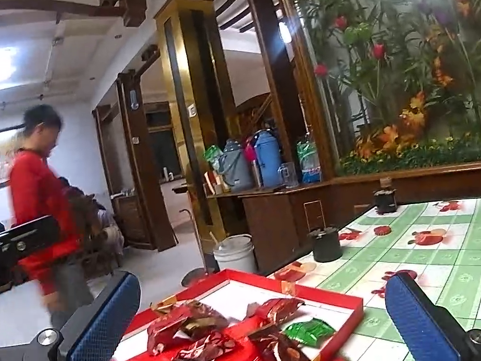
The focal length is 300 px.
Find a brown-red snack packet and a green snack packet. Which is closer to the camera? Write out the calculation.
Brown-red snack packet: at (278, 309), depth ≈ 35.0 cm
Green snack packet: at (310, 333), depth ≈ 30.1 cm
Depths: 30.1 < 35.0
Closer to the camera: green snack packet
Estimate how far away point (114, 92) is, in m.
4.04
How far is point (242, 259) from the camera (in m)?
2.09
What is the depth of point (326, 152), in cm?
167.7
